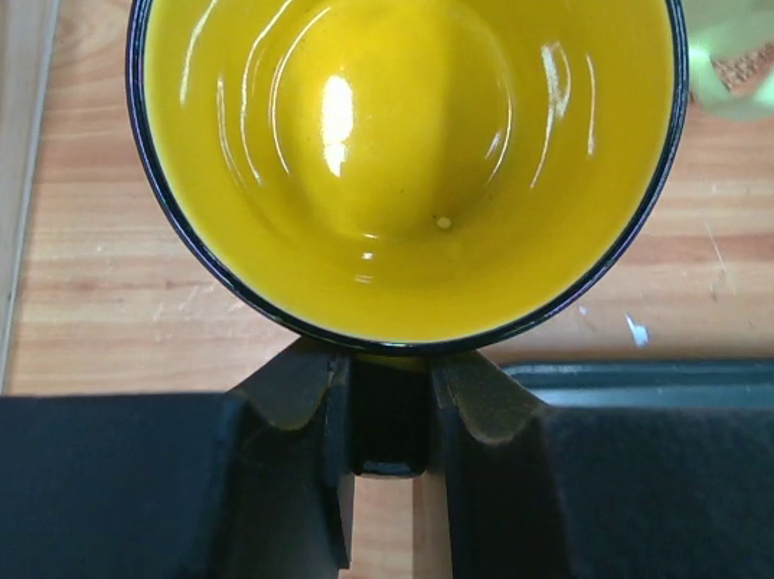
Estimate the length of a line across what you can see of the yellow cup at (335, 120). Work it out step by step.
Physical size: about 9.2 cm
Opposite edges: (131, 120), (682, 120)
Apparent size = 682 - 131 = 551 px
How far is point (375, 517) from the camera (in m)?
0.249
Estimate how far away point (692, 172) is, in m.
0.271
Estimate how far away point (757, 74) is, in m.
0.185
